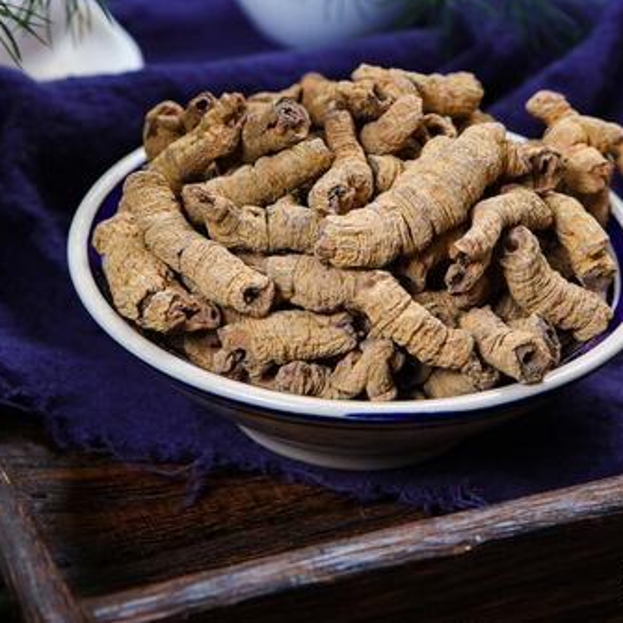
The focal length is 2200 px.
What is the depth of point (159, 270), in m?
0.500
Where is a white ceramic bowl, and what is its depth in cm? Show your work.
Pixel: (363, 417)
Opposite edges: (84, 305), (614, 356)
Size in the image = √((614 − 84)² + (356 − 305)²) = 532 px
Actual size ≈ 12.0 cm
Distance = focal length × actual size ÷ size in the image = 2200 × 12.0 ÷ 532 = 49.6 cm
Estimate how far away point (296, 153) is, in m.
0.516
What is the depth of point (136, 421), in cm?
53.9
